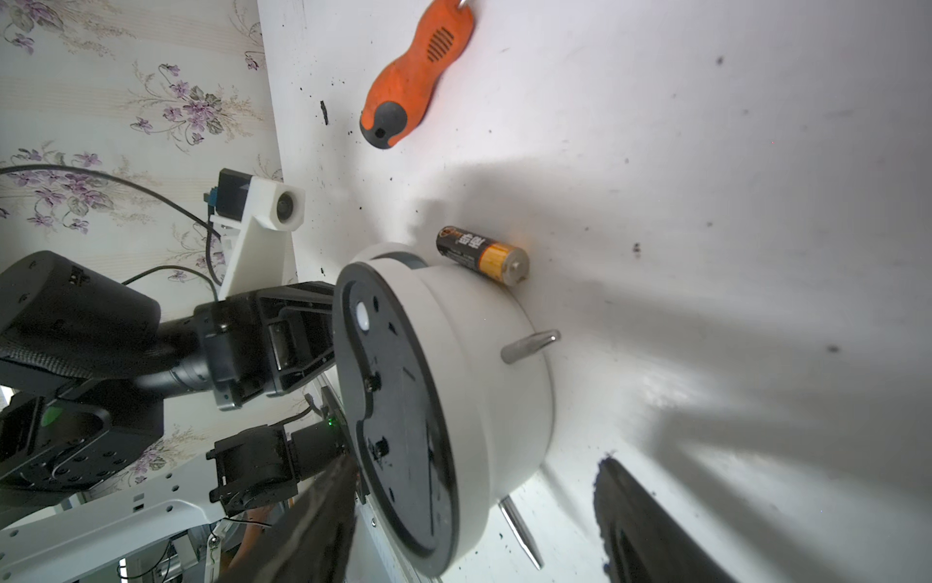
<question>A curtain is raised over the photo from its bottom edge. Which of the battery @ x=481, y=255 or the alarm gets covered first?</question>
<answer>the alarm</answer>
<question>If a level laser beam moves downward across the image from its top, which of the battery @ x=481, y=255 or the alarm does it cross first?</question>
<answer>the battery</answer>
